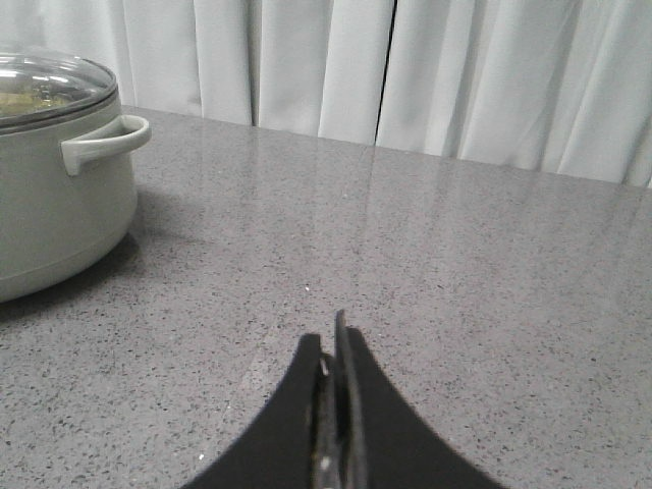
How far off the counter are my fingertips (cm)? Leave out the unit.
16.0
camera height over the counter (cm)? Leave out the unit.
24.4
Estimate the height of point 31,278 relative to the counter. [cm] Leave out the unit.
2.9
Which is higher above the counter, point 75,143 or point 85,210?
point 75,143
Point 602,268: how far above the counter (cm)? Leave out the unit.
0.0
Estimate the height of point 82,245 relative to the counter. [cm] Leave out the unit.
4.1
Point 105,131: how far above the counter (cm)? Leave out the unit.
12.1
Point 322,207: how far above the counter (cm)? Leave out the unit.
0.0
